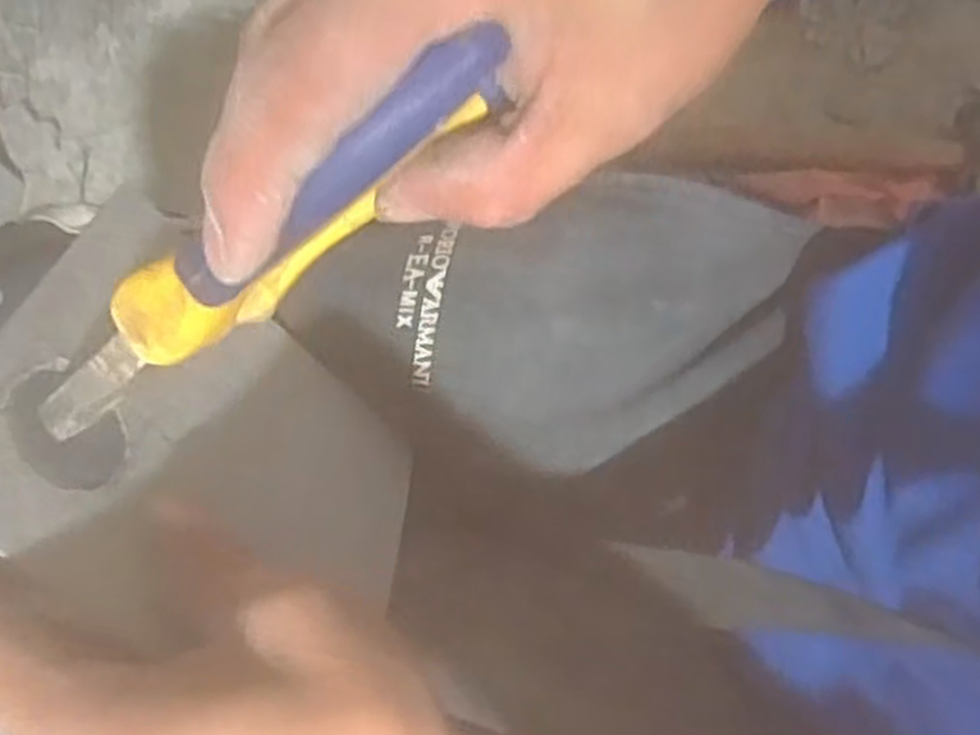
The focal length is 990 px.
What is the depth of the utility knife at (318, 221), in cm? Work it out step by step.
Edge pixels: (38, 420), (505, 61)
Actual size across the view ≈ 12.9 cm
Size in pixels = sqrt((505 - 38)^2 + (420 - 61)^2) = 589 px
Distance = focal length * actual size / size in pixels = 990 * 12.9 / 589 = 21.7 cm
